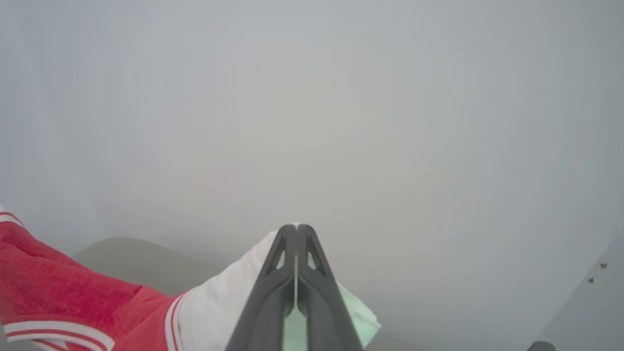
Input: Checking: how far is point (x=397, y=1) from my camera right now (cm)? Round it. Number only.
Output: 38
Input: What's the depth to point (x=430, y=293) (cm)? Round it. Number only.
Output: 58
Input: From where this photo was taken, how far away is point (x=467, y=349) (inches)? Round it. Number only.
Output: 24
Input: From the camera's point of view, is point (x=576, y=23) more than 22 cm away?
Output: Yes
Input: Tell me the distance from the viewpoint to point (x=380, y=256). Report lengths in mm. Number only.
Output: 576
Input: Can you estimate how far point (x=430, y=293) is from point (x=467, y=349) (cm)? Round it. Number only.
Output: 16
